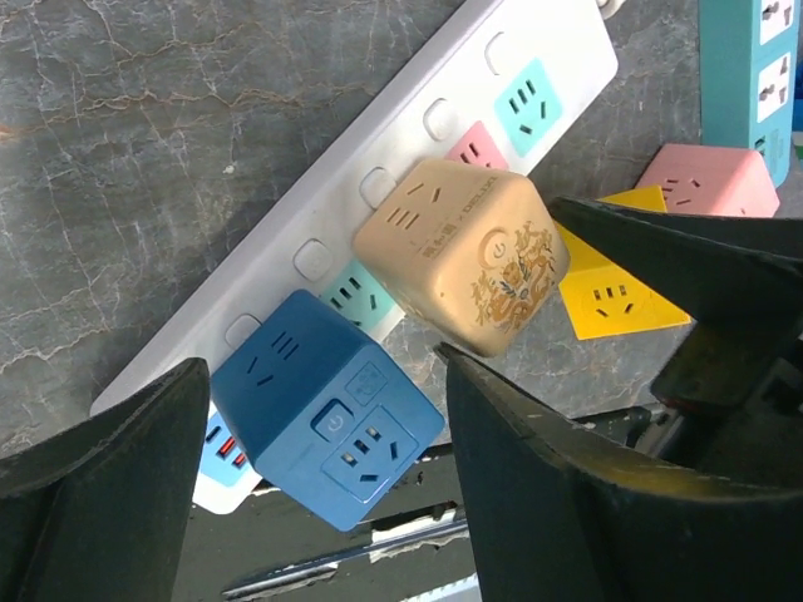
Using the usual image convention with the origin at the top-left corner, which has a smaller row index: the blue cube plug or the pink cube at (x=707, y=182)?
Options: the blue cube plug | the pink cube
the pink cube
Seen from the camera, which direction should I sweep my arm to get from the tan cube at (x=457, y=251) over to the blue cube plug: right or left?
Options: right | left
left
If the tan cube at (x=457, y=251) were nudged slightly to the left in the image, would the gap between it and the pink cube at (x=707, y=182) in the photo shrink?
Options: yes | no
no
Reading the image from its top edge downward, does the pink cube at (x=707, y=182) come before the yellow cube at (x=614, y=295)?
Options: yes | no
yes
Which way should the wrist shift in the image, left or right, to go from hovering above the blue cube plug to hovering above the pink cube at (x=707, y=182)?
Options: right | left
right
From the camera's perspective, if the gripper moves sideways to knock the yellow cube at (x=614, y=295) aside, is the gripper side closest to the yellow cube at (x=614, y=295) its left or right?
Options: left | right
right
